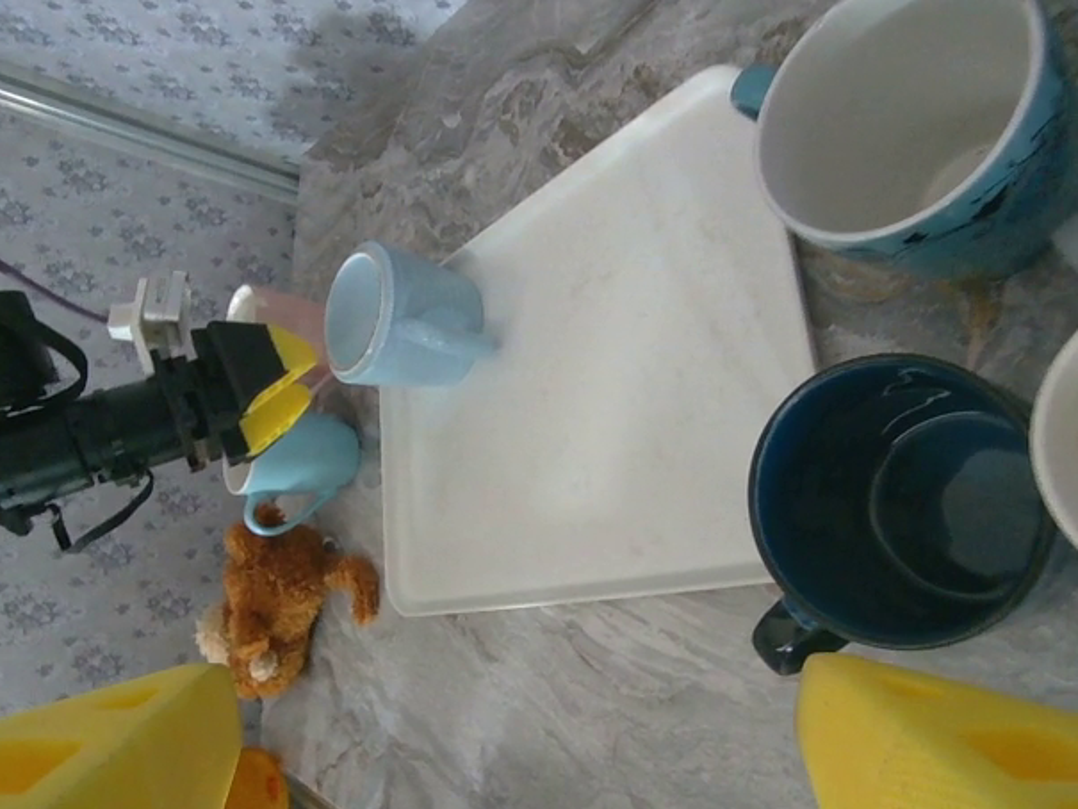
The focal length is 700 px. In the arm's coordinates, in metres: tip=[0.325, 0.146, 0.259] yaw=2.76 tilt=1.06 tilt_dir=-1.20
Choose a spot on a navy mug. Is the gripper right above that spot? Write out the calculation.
Navy mug: pixel (891, 508)
Where the gripper would land: (960, 639)
Error right in the image ≈ -0.045 m
Error up in the image ≈ 0.047 m
Image right, in the arm's axes = (cos(yaw), sin(yaw)) = (cos(2.76), sin(2.76)) = (-0.928, 0.372)
Image up, in the arm's axes = (-sin(yaw), cos(yaw)) = (-0.372, -0.928)
Move = error right * image right + error up * image up = -0.045 * (-0.928, 0.372) + 0.047 * (-0.372, -0.928) = (0.024, -0.060) m
New position = tip + move = (0.325, 0.146) + (0.024, -0.060) = (0.349, 0.086) m
Distance to move = sqrt(0.024^2 + (-0.060)^2) = 0.065 m
Lined up (within 0.02 m)? 0.065 >= 0.02, so no
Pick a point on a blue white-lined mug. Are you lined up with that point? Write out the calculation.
Blue white-lined mug: pixel (909, 116)
Where the gripper would land: (960, 639)
Error right in the image ≈ 0.001 m
Error up in the image ≈ 0.183 m
Image right, in the arm's axes = (cos(yaw), sin(yaw)) = (cos(2.76), sin(2.76)) = (-0.928, 0.372)
Image up, in the arm's axes = (-sin(yaw), cos(yaw)) = (-0.372, -0.928)
Move = error right * image right + error up * image up = 0.001 * (-0.928, 0.372) + 0.183 * (-0.372, -0.928) = (-0.069, -0.169) m
New position = tip + move = (0.325, 0.146) + (-0.069, -0.169) = (0.256, -0.023) m
Distance to move = sqrt((-0.069)^2 + (-0.169)^2) = 0.183 m
Lined up (within 0.02 m)? 0.183 >= 0.02, so no
